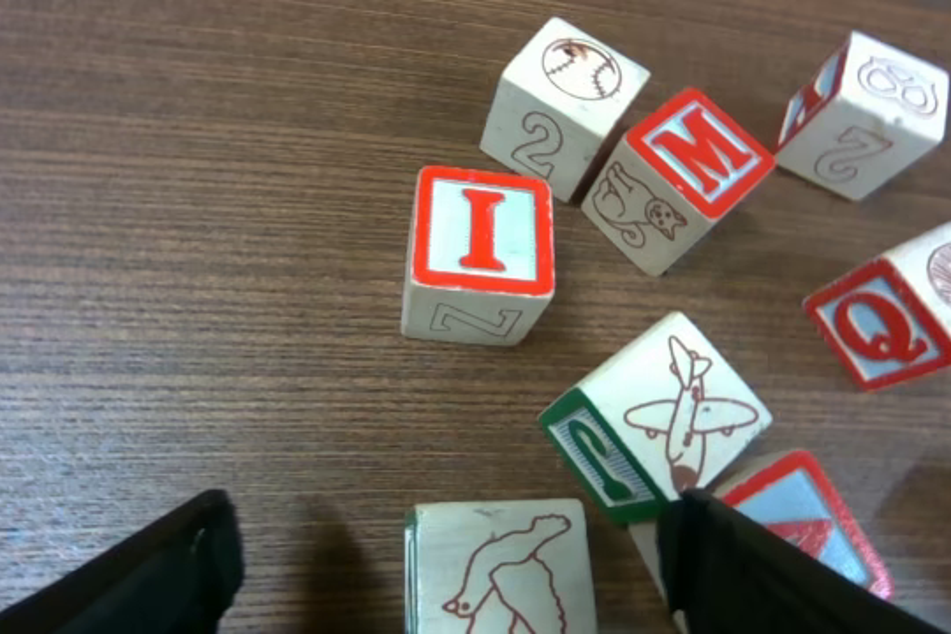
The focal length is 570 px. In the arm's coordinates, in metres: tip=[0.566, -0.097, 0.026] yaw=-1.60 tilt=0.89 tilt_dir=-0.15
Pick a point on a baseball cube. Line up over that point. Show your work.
Baseball cube: at (867, 113)
Where the gripper would land: (446, 524)
Offset right in the picture ~ 0.116 m
Offset up in the picture ~ 0.108 m
Picture right, in the arm's axes = (cos(yaw), sin(yaw)) = (cos(-1.60), sin(-1.60)) = (-0.029, -1.000)
Picture up, in the arm's axes = (-sin(yaw), cos(yaw)) = (1.000, -0.029)
Move = offset right * picture right + offset up * picture up = 0.116 * (-0.029, -1.000) + 0.108 * (1.000, -0.029) = (0.105, -0.119) m
New position = tip + move = (0.566, -0.097) + (0.105, -0.119) = (0.671, -0.216) m
Length of the move = sqrt(0.105**2 + (-0.119)**2) = 0.159 m
Lined up already (within 0.02 m)? 0.159 >= 0.02, so no
